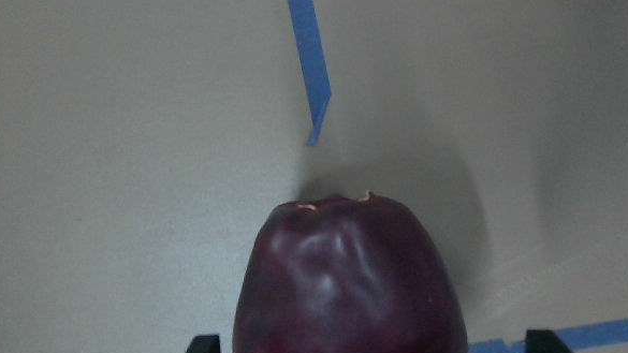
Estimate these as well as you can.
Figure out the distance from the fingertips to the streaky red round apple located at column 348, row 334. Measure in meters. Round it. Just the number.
0.01
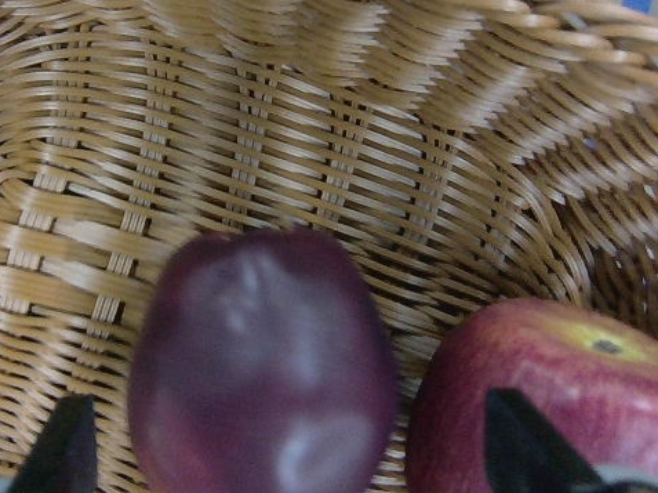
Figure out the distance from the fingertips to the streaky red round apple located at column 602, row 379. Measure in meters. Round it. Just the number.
0.08
